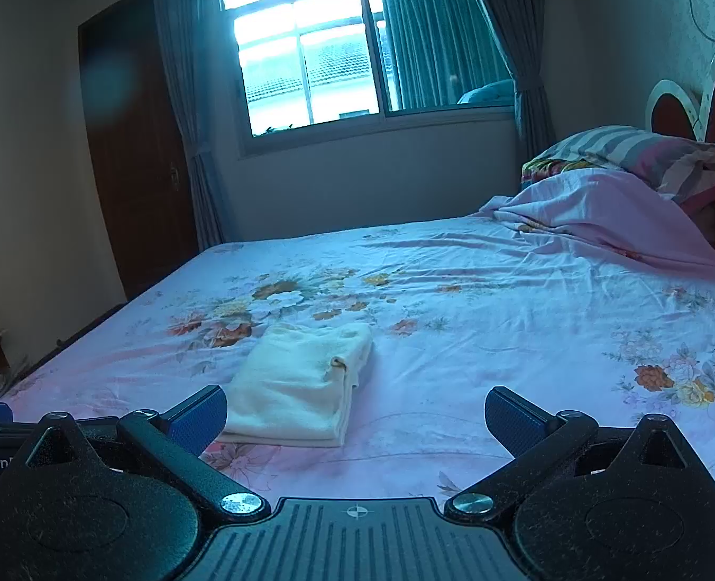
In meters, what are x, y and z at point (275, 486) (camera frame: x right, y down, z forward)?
(-0.090, 0.213, 0.387)

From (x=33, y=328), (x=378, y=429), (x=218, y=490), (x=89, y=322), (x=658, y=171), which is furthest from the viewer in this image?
(x=89, y=322)

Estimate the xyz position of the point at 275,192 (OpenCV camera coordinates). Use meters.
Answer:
(-0.483, -0.575, 2.243)

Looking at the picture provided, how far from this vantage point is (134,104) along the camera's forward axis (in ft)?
7.01

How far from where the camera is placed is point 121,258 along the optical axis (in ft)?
8.55

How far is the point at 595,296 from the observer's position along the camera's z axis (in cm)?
66.6

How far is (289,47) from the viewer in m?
2.07

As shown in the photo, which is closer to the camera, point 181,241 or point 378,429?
point 378,429

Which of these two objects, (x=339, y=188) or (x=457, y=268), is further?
(x=339, y=188)

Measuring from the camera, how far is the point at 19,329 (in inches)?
71.00

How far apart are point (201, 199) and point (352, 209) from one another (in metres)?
0.90

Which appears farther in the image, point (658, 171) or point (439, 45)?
point (439, 45)

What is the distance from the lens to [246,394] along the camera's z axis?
1.684ft

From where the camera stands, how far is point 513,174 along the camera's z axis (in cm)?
200.6

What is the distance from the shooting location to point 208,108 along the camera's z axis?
2090 millimetres

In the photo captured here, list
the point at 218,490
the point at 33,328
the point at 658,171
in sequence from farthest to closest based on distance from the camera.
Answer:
the point at 33,328 → the point at 658,171 → the point at 218,490

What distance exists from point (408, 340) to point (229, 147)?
200.9 cm

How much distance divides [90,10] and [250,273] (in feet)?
9.11

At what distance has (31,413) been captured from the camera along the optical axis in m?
0.56

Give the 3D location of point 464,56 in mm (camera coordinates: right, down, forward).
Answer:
(631, -1391, 1989)

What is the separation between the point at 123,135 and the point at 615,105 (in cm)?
300.9

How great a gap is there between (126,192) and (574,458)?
9.729ft

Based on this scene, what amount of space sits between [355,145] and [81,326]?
7.381 ft
